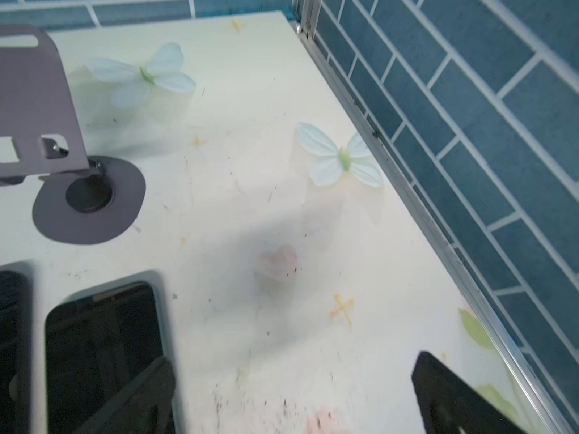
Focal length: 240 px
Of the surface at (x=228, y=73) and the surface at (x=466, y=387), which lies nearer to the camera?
The surface at (x=466, y=387).
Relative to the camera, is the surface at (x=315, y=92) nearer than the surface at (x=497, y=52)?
No.
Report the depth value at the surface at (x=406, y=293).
0.235 m.
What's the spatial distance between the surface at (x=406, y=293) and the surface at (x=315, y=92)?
0.254 m.
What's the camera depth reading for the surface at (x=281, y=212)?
0.247 m.
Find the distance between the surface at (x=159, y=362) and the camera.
0.086 m.
